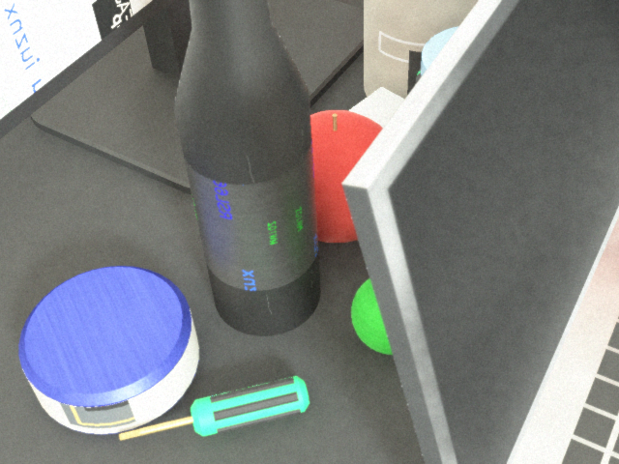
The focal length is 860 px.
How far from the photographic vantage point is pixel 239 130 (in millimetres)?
357

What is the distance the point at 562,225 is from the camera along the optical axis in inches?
15.55

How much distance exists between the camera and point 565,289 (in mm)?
418

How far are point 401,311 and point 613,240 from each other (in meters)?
0.26

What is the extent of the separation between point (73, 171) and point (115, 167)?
27mm

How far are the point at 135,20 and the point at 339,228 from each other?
183mm

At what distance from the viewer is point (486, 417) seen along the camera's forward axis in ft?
1.14

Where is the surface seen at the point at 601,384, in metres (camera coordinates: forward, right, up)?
(0.417, 0.144, -0.075)

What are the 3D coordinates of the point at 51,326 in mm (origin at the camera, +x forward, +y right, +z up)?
(430, -128, -47)

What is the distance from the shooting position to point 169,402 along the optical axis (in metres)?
0.43

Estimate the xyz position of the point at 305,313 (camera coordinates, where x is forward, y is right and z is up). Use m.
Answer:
(0.463, -0.002, -0.044)

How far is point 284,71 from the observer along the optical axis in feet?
1.17

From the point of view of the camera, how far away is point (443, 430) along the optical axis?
31.1cm

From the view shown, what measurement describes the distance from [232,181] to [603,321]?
21.1 cm

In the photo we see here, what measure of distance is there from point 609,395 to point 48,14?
1.142 ft

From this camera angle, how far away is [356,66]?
0.62 metres

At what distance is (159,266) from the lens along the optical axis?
1.638 ft

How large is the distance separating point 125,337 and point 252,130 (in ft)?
0.44
